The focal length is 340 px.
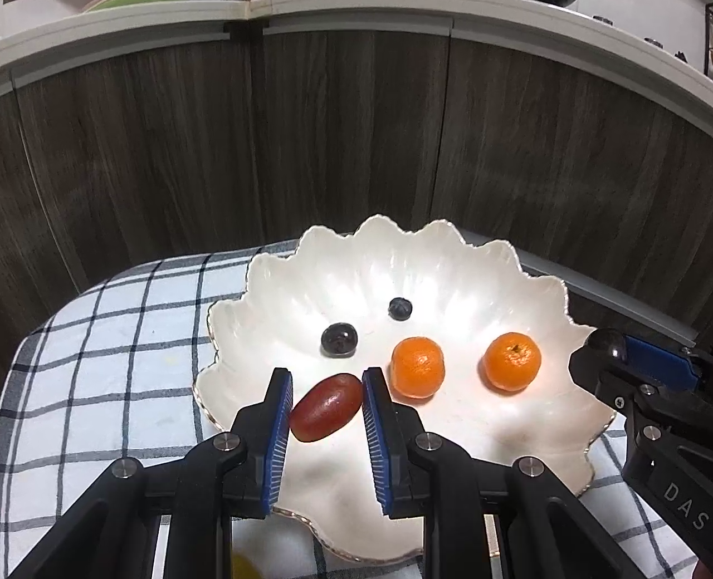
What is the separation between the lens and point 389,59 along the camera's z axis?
0.437m

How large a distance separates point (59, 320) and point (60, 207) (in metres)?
0.184

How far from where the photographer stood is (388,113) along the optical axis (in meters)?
0.493

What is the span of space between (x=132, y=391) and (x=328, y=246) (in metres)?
0.213

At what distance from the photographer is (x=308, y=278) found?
0.293 m

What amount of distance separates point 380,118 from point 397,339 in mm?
383

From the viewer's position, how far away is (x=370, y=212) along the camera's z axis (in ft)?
2.030

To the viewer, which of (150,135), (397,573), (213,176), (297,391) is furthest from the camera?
(213,176)

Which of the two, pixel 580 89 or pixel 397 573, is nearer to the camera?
pixel 397 573

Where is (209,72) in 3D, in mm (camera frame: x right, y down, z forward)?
(-249, -385, 471)

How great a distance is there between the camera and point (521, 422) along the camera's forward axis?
22.3cm

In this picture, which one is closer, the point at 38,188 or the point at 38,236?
the point at 38,188

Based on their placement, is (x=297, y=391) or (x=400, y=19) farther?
(x=400, y=19)

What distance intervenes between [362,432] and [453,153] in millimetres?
430

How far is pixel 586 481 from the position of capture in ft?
0.423

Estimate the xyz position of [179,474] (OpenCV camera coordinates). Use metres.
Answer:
(-0.040, 0.043, 0.062)

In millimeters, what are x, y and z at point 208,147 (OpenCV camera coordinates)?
(-268, -264, 547)

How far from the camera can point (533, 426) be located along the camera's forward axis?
21.5 centimetres

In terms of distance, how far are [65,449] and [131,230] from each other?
15.49 inches

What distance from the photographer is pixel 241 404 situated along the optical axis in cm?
19.5

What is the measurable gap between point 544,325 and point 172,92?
1.957 ft

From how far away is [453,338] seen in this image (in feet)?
0.961

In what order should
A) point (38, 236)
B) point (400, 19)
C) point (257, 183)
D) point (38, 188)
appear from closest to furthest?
point (38, 188)
point (38, 236)
point (400, 19)
point (257, 183)
